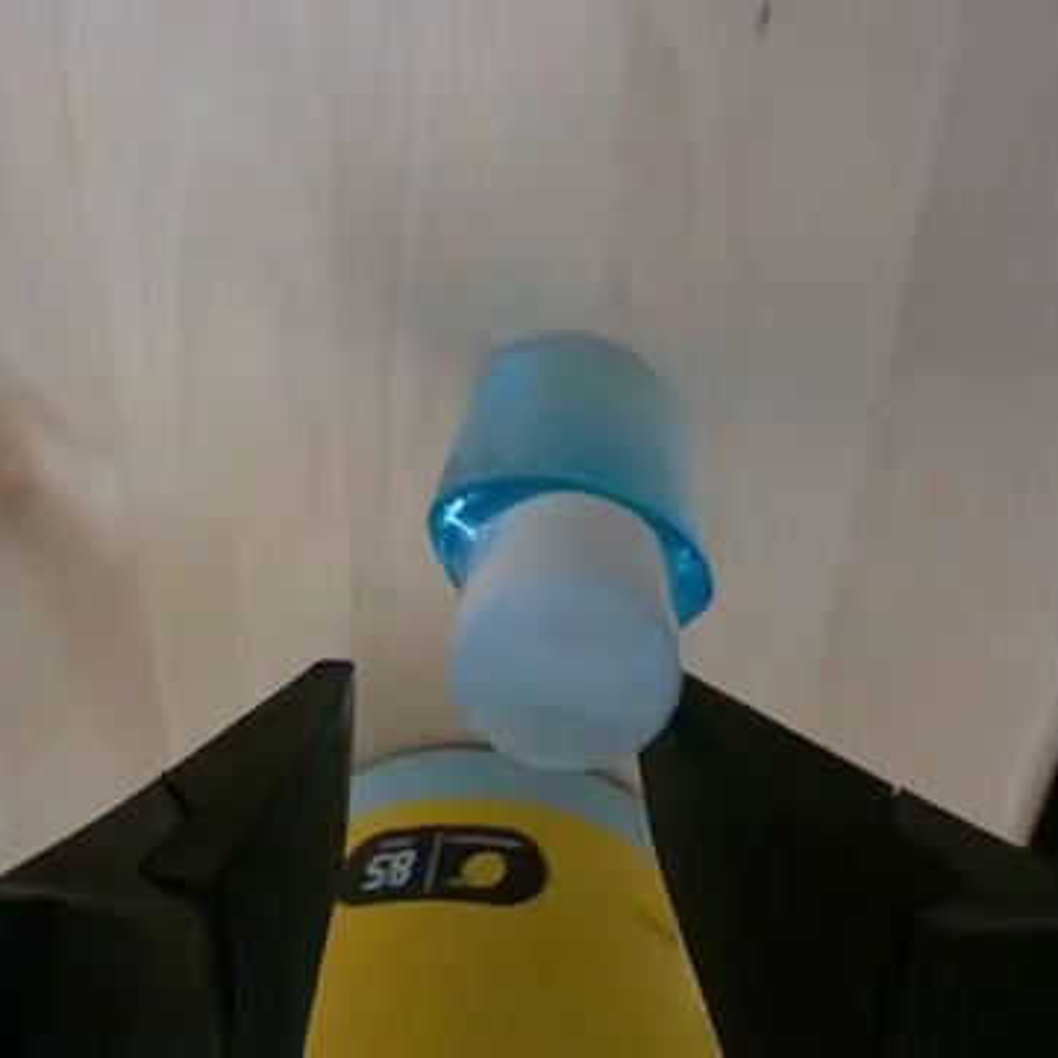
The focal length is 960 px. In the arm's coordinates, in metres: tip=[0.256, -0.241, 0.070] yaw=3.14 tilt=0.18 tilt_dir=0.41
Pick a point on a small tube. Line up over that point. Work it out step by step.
Small tube: at (559, 621)
Going straight down, the gripper lands at: (493, 704)
Offset right in the picture: about 0.007 m
Offset up in the picture: about 0.018 m
Picture right, in the arm's axes = (cos(yaw), sin(yaw)) = (cos(3.14), sin(3.14)) = (-1.000, 0.002)
Picture up, in the arm's axes = (-sin(yaw), cos(yaw)) = (-0.002, -1.000)
Move = offset right * picture right + offset up * picture up = 0.007 * (-1.000, 0.002) + 0.018 * (-0.002, -1.000) = (-0.007, -0.018) m
Target = tip + move = (0.256, -0.241) + (-0.007, -0.018) = (0.249, -0.259) m
Distance to move = sqrt((-0.007)^2 + (-0.018)^2) = 0.019 m
Already lined up (within 0.02 m)? 0.019 < 0.02, so yes
